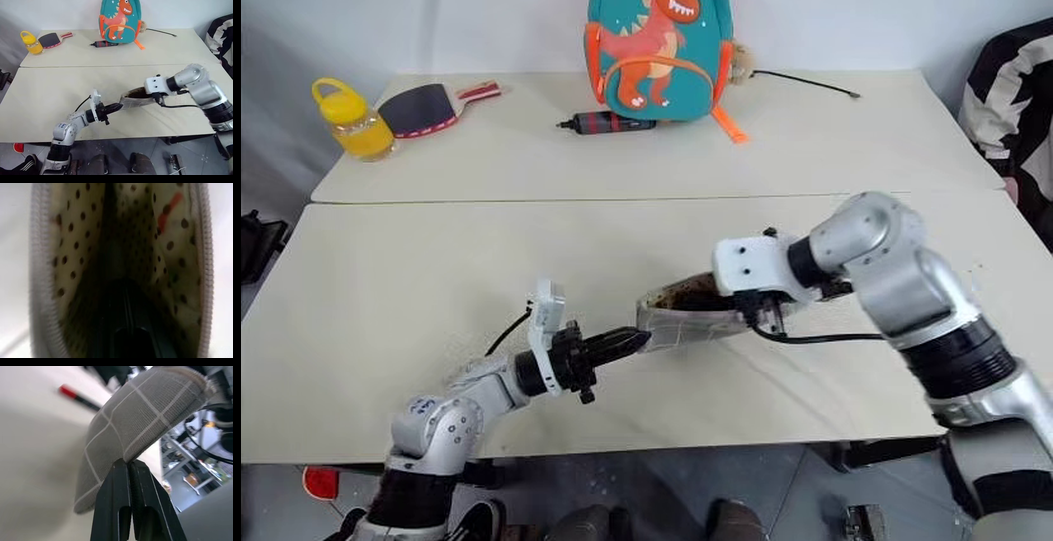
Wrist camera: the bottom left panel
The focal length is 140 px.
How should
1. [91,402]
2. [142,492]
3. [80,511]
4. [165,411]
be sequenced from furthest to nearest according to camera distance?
[91,402]
[80,511]
[165,411]
[142,492]

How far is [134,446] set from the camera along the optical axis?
0.292 feet

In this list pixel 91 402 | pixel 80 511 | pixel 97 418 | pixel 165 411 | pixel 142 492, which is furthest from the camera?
pixel 91 402

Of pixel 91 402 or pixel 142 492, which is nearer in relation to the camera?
pixel 142 492

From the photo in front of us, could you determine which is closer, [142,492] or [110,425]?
[142,492]

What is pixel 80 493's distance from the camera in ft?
0.396

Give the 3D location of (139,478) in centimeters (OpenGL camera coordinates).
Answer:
(1.1, -1.2, -6.9)

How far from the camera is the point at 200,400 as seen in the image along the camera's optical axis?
0.249 ft

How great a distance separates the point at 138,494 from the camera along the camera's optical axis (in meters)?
0.064

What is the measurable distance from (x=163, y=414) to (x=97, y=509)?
0.062 metres

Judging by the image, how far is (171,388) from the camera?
8.7 cm

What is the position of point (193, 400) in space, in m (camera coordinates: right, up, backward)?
(0.042, 0.029, -0.076)

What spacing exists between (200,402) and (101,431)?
0.087m

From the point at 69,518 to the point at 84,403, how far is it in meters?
0.246

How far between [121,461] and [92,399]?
293mm

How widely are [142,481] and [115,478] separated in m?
0.013

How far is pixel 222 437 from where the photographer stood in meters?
0.295

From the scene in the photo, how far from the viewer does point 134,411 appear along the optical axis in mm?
107

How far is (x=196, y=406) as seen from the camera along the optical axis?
7.7 centimetres

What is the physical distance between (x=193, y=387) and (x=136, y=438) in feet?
0.135

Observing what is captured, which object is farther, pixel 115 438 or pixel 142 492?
pixel 115 438

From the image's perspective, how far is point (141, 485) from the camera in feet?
0.213

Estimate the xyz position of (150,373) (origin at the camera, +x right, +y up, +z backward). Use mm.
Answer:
(29, 68, -120)
